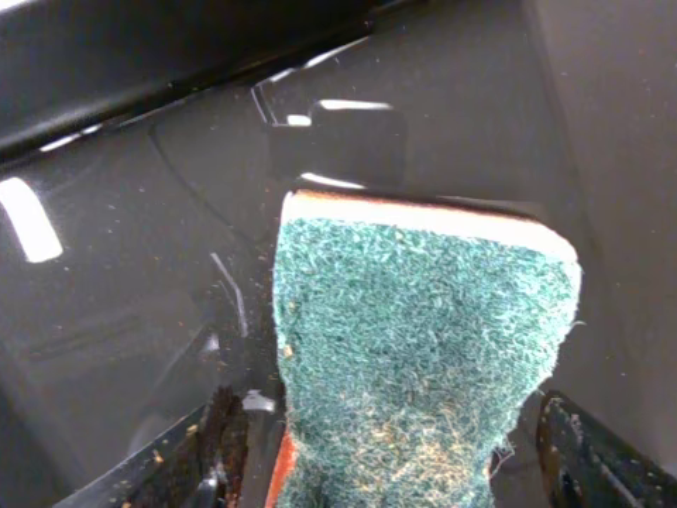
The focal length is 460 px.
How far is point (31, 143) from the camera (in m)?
0.098
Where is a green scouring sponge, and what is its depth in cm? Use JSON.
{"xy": [426, 291], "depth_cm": 8.2}
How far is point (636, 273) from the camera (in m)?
0.120
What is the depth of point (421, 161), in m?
0.109
